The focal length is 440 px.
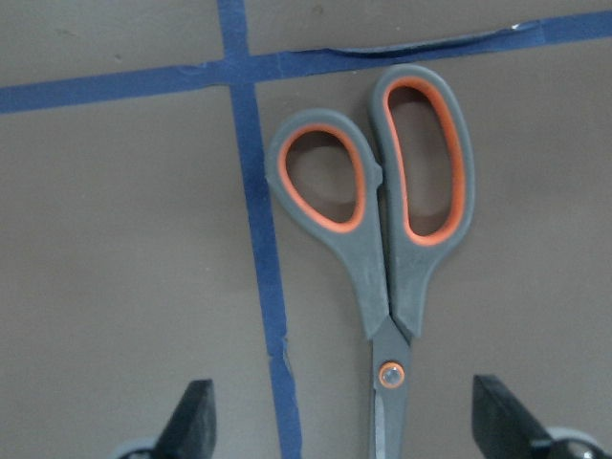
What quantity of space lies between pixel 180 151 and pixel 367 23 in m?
0.087

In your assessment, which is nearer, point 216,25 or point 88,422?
point 216,25

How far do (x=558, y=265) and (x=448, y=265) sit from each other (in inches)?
1.84

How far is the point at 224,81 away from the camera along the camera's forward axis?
0.171 m

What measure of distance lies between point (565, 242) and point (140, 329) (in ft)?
0.595

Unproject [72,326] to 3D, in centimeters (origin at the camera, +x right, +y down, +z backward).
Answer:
(-9.7, 3.9, -18.4)

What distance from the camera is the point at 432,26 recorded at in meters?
0.170

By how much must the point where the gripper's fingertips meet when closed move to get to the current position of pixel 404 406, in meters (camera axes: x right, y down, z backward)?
(0.029, 0.017, -0.028)

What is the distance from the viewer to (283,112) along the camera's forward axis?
173 millimetres

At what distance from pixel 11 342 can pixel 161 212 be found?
0.084 meters

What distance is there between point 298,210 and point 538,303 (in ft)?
0.360

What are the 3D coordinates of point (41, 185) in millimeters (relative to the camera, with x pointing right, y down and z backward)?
(-105, -18, -174)

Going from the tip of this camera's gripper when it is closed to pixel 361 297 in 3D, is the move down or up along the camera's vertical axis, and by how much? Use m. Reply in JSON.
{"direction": "up", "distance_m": 0.031}

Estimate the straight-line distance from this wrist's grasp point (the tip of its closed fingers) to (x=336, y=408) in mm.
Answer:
36

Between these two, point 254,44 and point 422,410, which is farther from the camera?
point 422,410

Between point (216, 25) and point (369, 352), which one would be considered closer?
point (216, 25)

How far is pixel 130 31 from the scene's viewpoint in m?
0.168

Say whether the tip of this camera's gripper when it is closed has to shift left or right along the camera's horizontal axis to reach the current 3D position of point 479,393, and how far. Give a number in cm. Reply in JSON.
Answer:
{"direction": "right", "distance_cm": 4.2}

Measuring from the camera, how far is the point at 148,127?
0.173 metres

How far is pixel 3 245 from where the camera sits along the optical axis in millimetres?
177

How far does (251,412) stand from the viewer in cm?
19.1

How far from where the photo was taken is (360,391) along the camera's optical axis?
0.627 ft

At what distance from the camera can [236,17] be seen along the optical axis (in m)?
0.168

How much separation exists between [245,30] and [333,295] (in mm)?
110

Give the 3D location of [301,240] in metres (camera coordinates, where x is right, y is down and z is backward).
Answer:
(-0.002, 0.004, -0.181)
